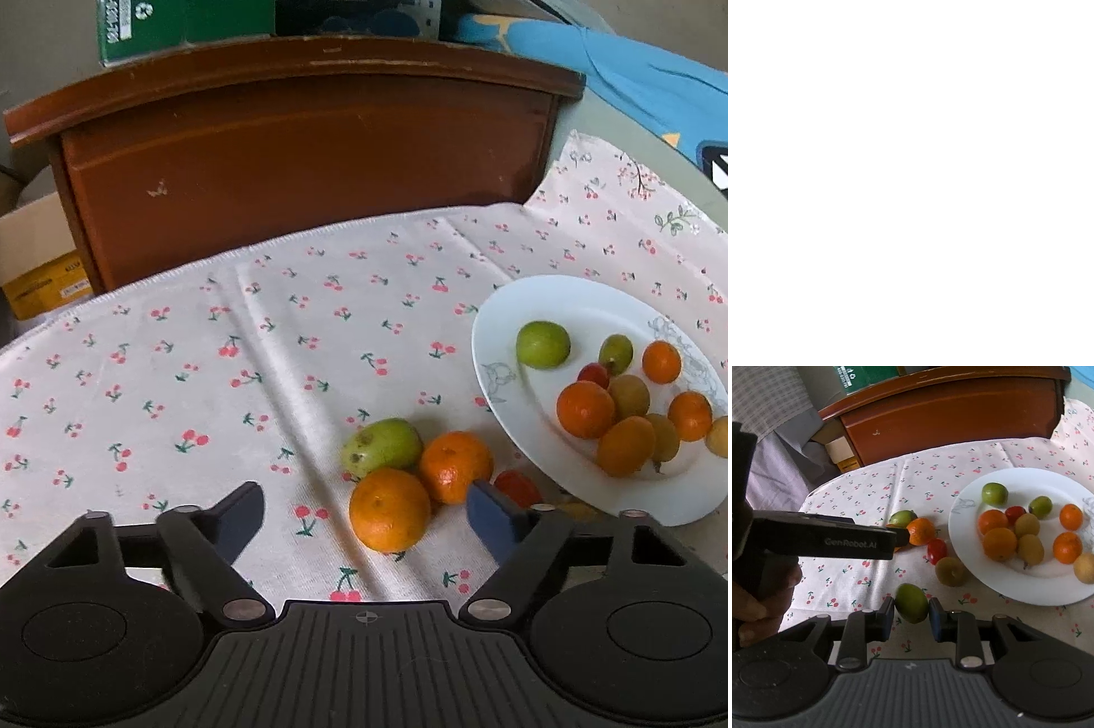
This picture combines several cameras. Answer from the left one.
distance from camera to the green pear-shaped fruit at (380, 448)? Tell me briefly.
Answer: That's 17.8 cm.
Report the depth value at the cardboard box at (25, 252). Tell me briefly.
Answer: Depth: 31.5 cm.
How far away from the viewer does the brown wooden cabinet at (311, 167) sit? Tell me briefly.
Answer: Roughly 29.6 cm from the viewpoint.
